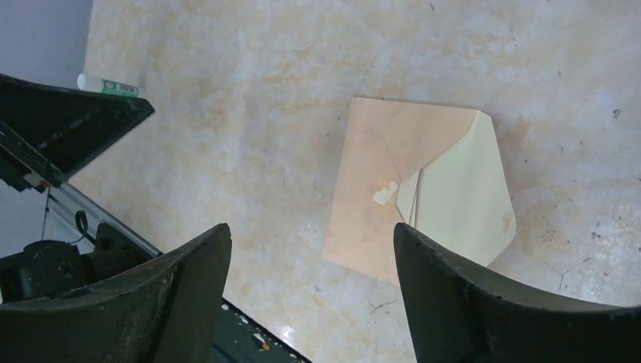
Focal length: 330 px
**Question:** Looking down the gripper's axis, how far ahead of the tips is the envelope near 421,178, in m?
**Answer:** 0.104 metres

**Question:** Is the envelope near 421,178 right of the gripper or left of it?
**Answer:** Right

